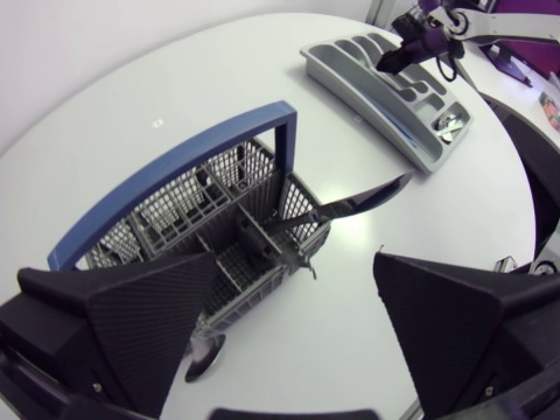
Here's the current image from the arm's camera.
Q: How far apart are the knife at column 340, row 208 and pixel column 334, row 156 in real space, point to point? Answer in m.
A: 0.215 m
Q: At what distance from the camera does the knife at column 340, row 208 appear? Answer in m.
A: 0.235 m
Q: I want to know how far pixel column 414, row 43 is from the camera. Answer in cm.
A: 37.7 cm
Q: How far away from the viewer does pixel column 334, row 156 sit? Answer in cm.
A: 42.8 cm
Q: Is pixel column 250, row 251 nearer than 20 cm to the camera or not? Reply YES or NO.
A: NO
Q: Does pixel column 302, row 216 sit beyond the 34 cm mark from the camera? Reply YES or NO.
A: NO
